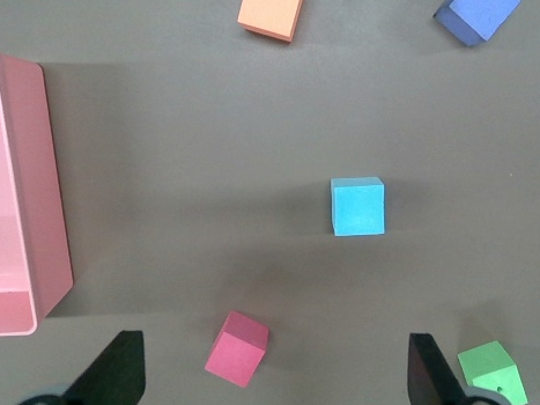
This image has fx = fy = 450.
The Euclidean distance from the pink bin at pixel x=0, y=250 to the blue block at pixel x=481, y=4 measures 67 centimeters.
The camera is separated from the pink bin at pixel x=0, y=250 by 59 centimeters.
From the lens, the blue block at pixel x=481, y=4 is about 49 centimeters away.
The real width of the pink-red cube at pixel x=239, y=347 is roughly 6 centimeters.
